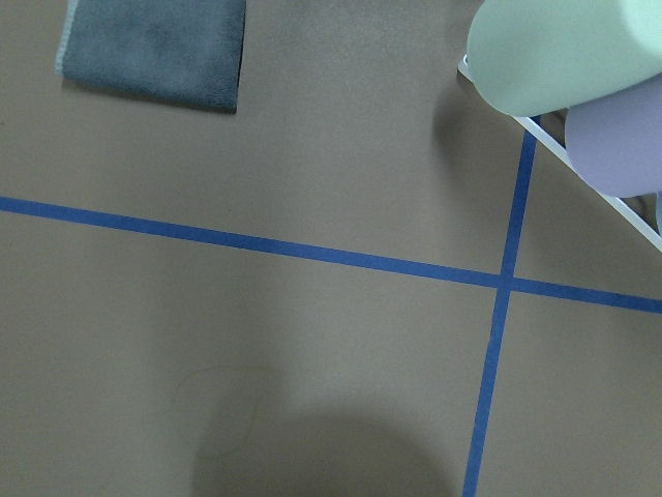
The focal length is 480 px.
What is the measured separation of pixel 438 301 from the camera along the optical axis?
0.35 metres

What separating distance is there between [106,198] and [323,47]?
19.0 centimetres

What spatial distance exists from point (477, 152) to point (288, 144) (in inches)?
5.41

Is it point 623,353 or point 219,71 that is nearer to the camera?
point 219,71

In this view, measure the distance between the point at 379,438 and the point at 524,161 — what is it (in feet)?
0.75

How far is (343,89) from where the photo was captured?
0.34m

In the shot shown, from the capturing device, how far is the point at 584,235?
35.1cm

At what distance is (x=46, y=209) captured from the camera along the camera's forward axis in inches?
13.49

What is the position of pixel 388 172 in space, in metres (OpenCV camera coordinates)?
(0.041, -0.054, 0.347)

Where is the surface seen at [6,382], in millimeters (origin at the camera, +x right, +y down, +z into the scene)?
(-237, 99, 346)

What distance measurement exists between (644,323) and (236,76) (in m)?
0.35

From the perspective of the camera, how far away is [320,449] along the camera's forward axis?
1.155 ft

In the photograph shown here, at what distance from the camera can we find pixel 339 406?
351mm

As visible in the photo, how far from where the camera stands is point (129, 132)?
0.34m

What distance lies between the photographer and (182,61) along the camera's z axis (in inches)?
13.08

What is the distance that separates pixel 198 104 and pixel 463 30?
198 millimetres

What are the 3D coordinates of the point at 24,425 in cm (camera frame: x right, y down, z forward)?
(-22.5, 13.0, 34.7)

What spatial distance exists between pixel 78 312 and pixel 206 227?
0.11m

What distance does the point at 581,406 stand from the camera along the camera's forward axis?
1.165 ft
